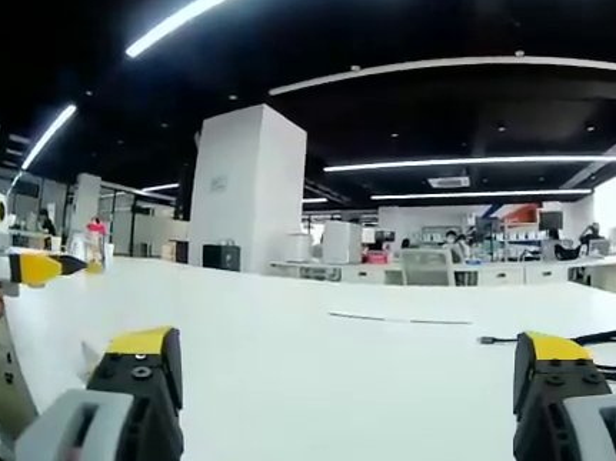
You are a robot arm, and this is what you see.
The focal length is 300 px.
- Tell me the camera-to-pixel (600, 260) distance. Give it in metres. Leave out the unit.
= 1.85
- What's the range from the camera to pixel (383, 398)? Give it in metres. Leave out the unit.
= 0.24
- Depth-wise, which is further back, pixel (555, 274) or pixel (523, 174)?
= pixel (523, 174)
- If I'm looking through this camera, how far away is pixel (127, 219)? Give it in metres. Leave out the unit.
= 6.37
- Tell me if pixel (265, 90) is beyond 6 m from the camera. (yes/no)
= No
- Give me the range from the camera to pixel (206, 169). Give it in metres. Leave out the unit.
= 3.70
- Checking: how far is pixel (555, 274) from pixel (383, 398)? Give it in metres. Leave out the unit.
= 2.43
